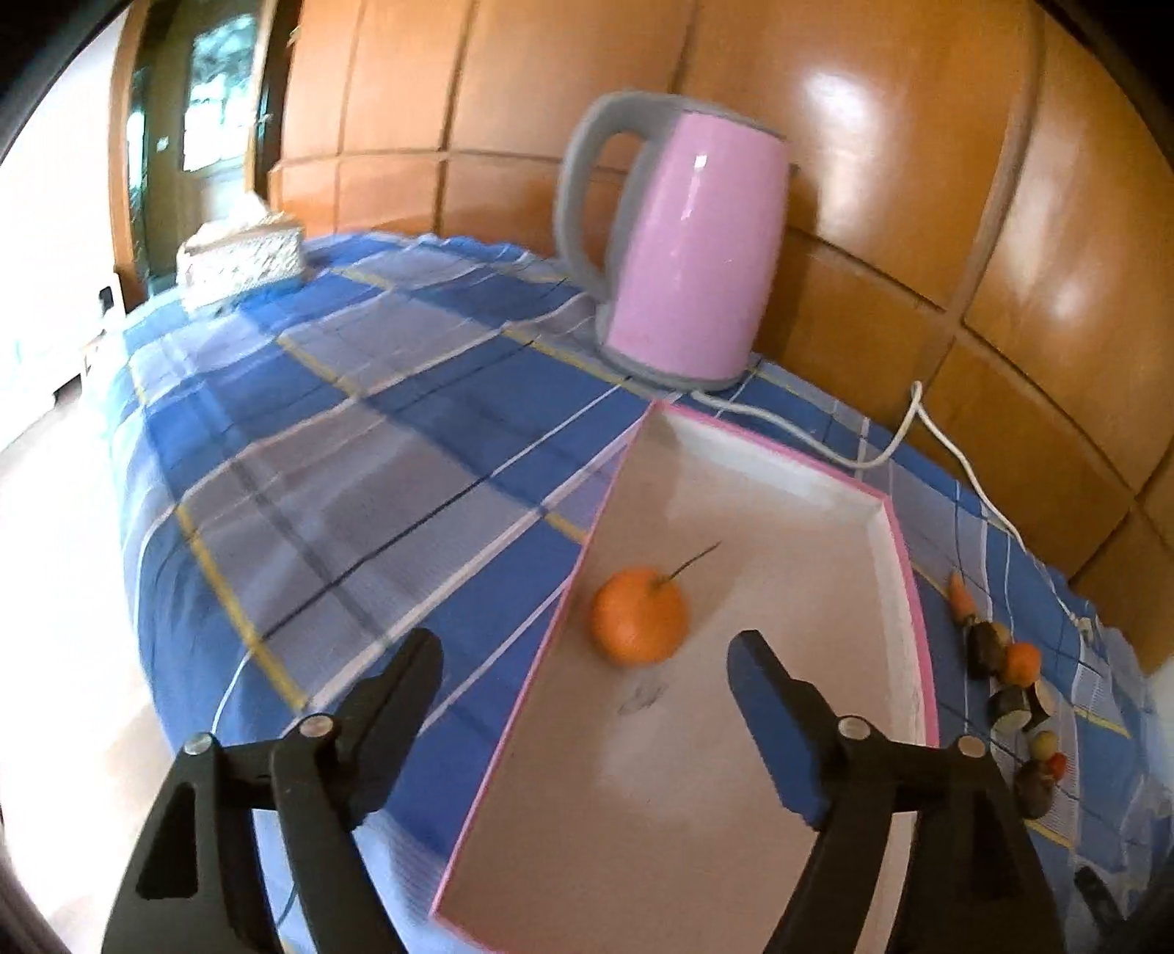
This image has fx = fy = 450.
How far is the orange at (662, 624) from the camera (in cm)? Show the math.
Physical size ≈ 3.6 cm
Endpoints: (648, 567), (671, 656)
Apparent size = sqrt((671 - 648)^2 + (656 - 567)^2) = 92 px
Distance = focal length * physical size / apparent size = 450 * 3.6 / 92 = 17.6 cm
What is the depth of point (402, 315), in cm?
38.7
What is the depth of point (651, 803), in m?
0.14
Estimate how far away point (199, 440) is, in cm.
22.1
